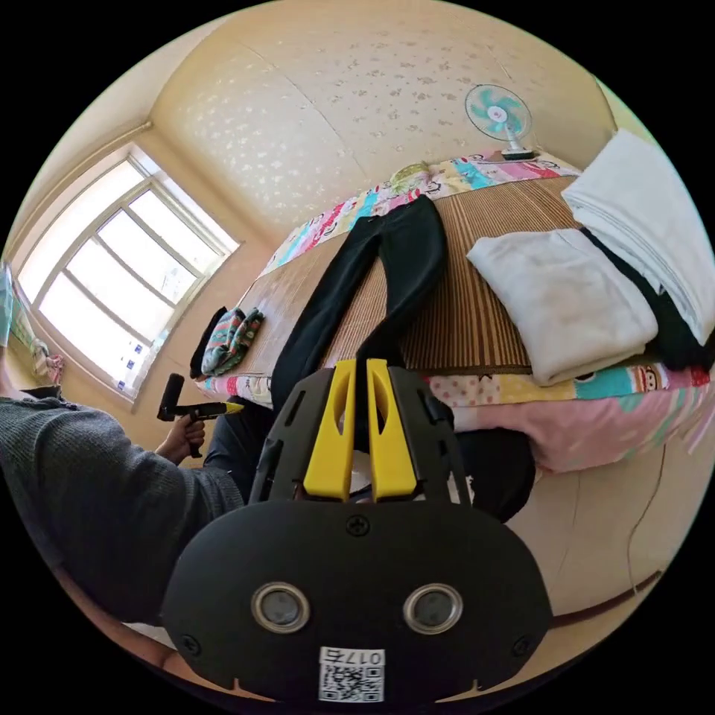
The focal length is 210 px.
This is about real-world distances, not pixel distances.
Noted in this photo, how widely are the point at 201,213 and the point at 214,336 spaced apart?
5.635 feet

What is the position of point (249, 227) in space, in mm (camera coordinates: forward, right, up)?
(1754, -1135, 1471)

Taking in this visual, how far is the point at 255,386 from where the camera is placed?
61.1 centimetres

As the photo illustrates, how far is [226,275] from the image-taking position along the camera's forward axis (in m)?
1.628

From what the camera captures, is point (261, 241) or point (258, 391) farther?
point (261, 241)

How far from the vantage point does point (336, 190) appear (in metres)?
1.309

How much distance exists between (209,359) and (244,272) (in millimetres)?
1441

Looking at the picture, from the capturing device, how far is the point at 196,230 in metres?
1.496

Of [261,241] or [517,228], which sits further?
[261,241]

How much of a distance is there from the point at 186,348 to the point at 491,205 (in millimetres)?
2090

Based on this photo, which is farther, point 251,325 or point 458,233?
point 251,325

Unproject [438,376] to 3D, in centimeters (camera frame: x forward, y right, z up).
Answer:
(33.1, 13.3, -1.5)

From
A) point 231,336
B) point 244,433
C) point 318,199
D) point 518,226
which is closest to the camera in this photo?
point 518,226

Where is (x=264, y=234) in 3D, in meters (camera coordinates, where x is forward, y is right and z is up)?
(1.863, -1.004, 1.418)

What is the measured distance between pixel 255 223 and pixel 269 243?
11.12 inches

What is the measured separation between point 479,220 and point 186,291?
2.209m

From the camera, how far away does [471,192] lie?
56.5cm

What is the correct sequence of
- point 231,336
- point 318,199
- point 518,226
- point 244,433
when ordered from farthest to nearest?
point 318,199
point 231,336
point 244,433
point 518,226

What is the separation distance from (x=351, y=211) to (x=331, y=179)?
519mm

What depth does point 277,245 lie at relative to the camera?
1.952 m

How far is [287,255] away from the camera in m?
1.281

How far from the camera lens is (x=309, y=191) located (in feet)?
4.437

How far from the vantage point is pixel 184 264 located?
1435mm
